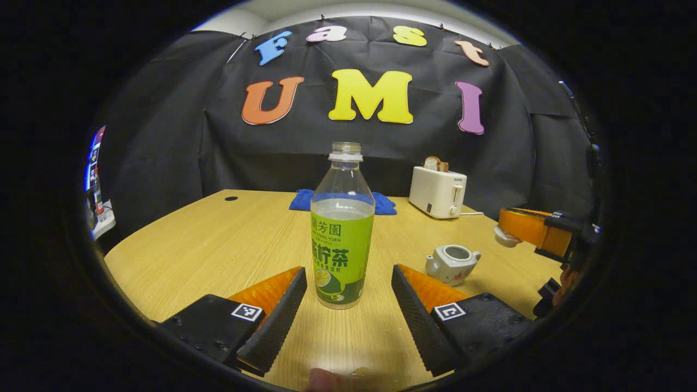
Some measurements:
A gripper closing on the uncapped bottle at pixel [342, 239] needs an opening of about 51 millimeters.
